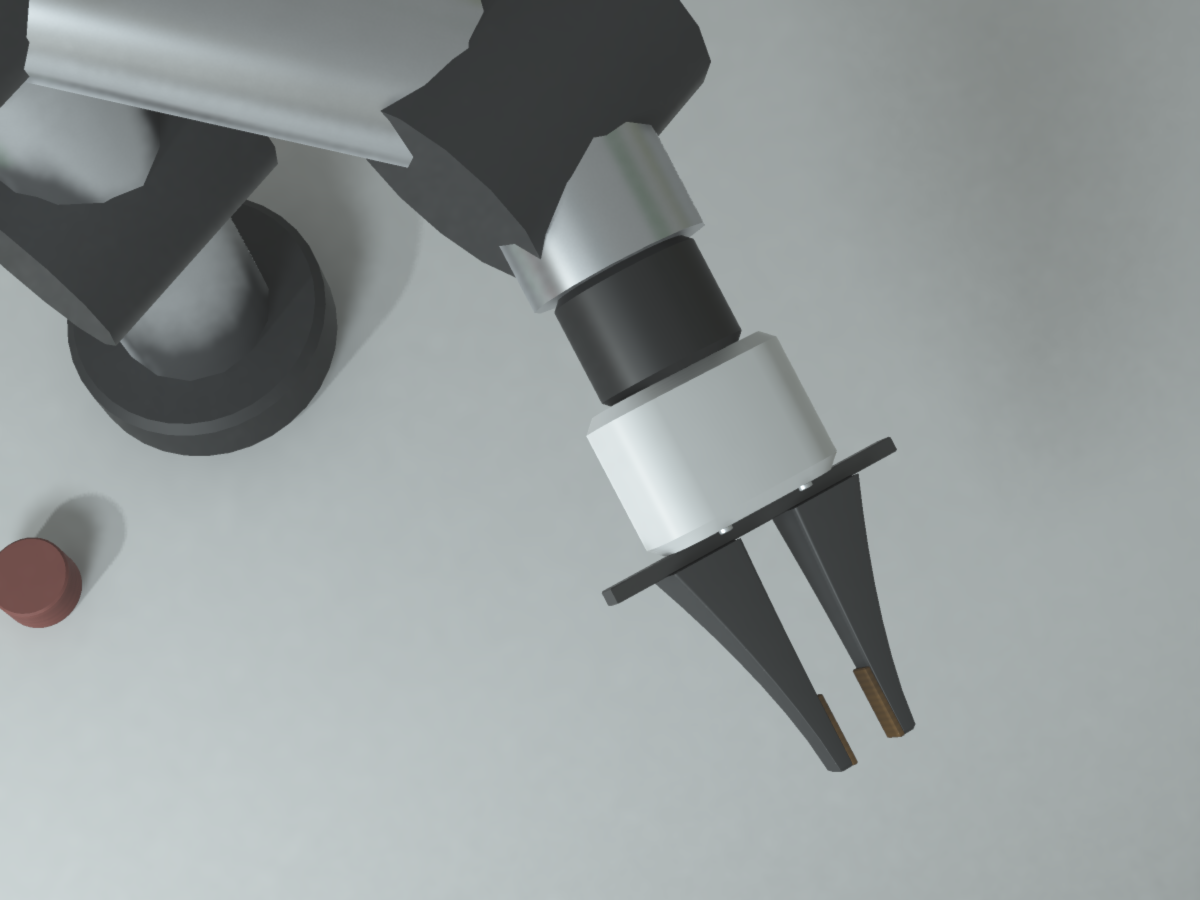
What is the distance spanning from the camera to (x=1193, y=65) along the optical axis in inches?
39.27

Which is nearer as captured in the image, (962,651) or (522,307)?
(962,651)

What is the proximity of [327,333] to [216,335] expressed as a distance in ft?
0.204

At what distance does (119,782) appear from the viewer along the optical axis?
923mm

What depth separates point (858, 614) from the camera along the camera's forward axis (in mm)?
761

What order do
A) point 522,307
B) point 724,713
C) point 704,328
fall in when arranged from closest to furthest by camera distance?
point 704,328 < point 724,713 < point 522,307

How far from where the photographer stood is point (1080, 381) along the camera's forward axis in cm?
95.0

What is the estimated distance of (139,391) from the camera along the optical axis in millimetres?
946

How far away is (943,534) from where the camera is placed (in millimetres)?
931

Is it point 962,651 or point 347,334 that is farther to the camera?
point 347,334

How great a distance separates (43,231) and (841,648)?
37.2cm

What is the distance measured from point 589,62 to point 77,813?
0.409 m

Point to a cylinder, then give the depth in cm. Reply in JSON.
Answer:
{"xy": [38, 582], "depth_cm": 93.4}

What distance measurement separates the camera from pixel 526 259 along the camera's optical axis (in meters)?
0.746

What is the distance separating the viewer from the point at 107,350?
3.128 feet

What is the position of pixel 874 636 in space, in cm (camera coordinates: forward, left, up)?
(76.3, -9.7, -6.6)

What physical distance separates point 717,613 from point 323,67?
228 millimetres

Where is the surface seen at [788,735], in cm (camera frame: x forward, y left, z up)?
(90.7, -7.9, -12.0)
